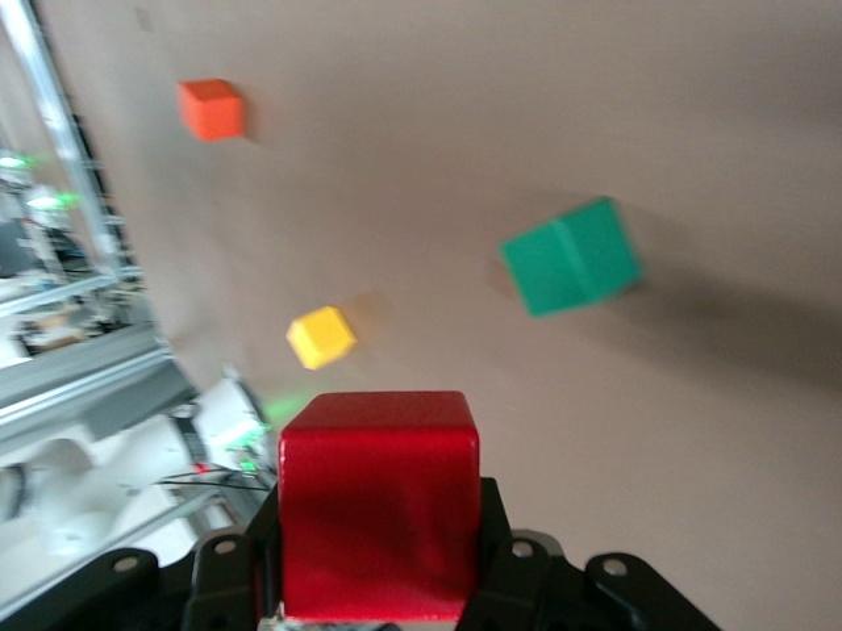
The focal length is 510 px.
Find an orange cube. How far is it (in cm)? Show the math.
Location: (212, 105)
Edges: (181, 112), (243, 107)
Apparent span = sqrt((243 - 181)^2 + (112 - 107)^2) = 62 px
Physical span ≈ 7.3 cm
Depth = focal length * physical span / apparent span = 510 * 7.3 / 62 = 60.0 cm
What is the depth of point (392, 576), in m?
0.13
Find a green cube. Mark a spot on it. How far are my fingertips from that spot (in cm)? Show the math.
Where the fingertips would meet: at (390, 502), depth ≈ 16.4 cm
Green cube: at (571, 262), depth ≈ 26.2 cm
Ahead = object depth - fingertip depth = 26.2 - 16.4 = 9.8 cm
Right of the fingertips ≈ 8.7 cm
Down from the fingertips ≈ -8.8 cm
Distance = sqrt(ahead^2 + right^2 + down^2) = sqrt(9.8^2 + 8.7^2 + (-8.8)^2) = 15.8 cm
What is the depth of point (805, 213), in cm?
22.0
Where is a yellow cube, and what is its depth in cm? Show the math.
Location: (320, 335)
Edges: (295, 352), (346, 322)
Apparent span = sqrt((346 - 295)^2 + (352 - 322)^2) = 59 px
Physical span ≈ 7.3 cm
Depth = focal length * physical span / apparent span = 510 * 7.3 / 59 = 63.1 cm
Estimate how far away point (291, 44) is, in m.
0.47
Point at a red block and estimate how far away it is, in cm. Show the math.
Location: (378, 479)
Edges: (281, 508), (479, 505)
Apparent span = sqrt((479 - 281)^2 + (508 - 505)^2) = 198 px
Physical span ≈ 4.9 cm
Depth = focal length * physical span / apparent span = 510 * 4.9 / 198 = 12.6 cm
